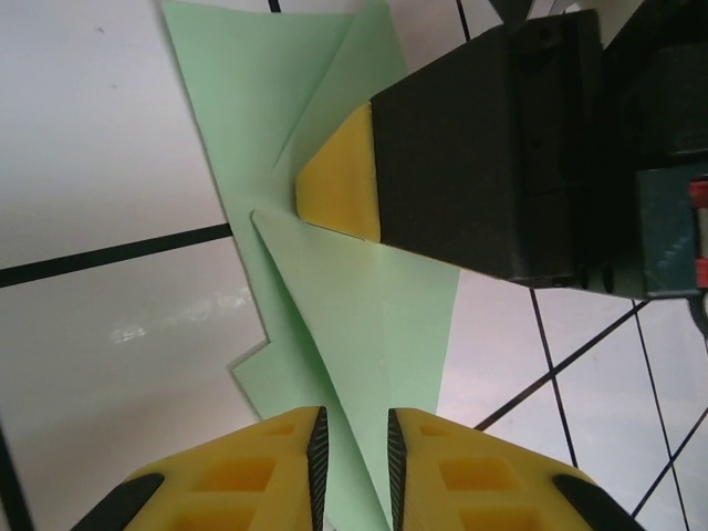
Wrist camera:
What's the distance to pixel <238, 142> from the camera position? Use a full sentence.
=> The camera is separated from pixel <238, 142> by 13.2 cm.
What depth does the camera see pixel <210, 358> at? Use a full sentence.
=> The depth at pixel <210, 358> is 12.1 cm.
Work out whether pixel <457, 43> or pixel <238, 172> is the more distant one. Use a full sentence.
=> Between pixel <457, 43> and pixel <238, 172>, the one lying at greater depth is pixel <457, 43>.
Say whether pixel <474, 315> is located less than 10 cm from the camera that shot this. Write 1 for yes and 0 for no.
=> 0
